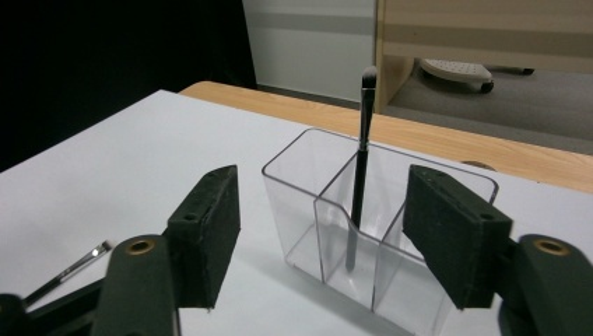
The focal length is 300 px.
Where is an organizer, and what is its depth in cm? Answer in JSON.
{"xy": [389, 283], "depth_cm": 18.1}
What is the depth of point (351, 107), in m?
1.538
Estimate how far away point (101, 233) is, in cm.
31.1
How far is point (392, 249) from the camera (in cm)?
16.1
